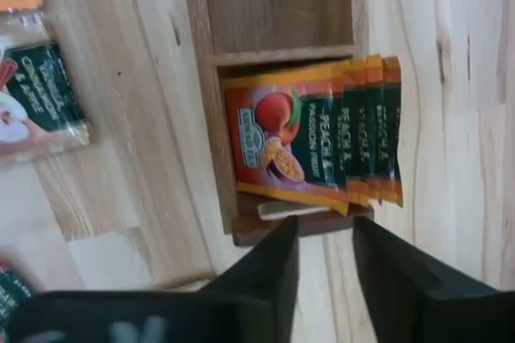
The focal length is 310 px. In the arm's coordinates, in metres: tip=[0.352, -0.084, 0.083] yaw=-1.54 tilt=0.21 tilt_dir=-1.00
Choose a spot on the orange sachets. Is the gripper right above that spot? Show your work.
Orange sachets: at (315, 132)
Where the gripper would land: (306, 196)
Gap right in the picture ≈ 0.003 m
Gap up in the picture ≈ 0.029 m
Picture right, in the arm's axes = (cos(yaw), sin(yaw)) = (cos(-1.54), sin(-1.54)) = (0.031, -1.000)
Picture up, in the arm's axes = (-sin(yaw), cos(yaw)) = (1.000, 0.031)
Move = gap right × picture right + gap up × picture up = 0.003 × (0.031, -1.000) + 0.029 × (1.000, 0.031) = (0.029, -0.002) m
Target = tip + move = (0.352, -0.084) + (0.029, -0.002) = (0.381, -0.086) m
Distance to move = √(0.029² + (-0.002)²) = 0.029 m
Lined up (within 0.02 m)? 0.029 ≥ 0.02, so no
